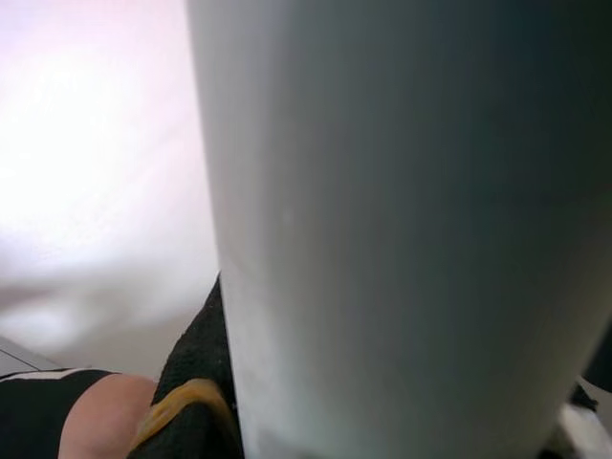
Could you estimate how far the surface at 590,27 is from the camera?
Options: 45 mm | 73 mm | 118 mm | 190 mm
45 mm
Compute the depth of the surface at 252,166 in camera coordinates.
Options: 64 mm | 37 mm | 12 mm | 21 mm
64 mm
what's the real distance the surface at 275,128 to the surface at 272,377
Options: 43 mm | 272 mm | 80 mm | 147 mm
43 mm
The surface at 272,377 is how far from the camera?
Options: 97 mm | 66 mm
66 mm
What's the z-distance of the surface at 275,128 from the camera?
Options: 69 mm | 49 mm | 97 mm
69 mm
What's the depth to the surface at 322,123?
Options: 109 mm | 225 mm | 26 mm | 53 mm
53 mm
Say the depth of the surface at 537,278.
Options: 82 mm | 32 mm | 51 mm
51 mm
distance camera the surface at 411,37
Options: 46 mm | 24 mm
46 mm
